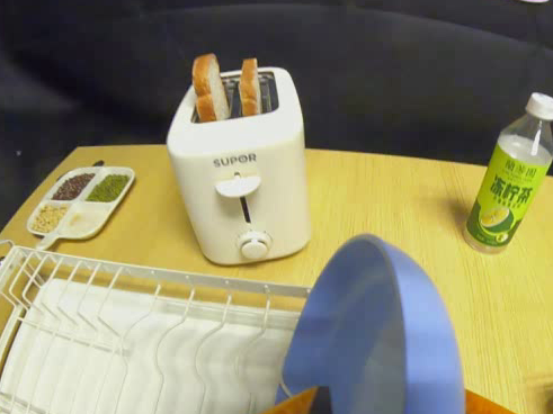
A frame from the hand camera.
Point (293, 115) is at a depth of 32.1 centimeters.
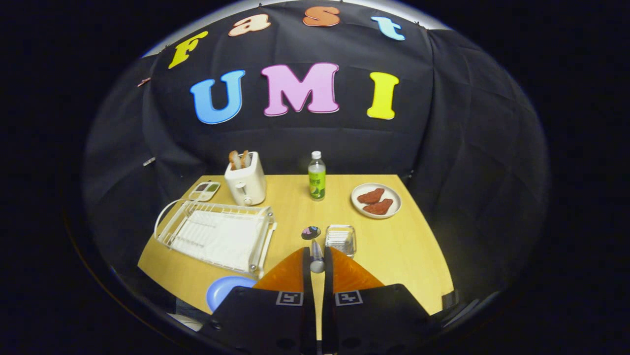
Point (409, 287) is at a depth of 28.4 centimeters.
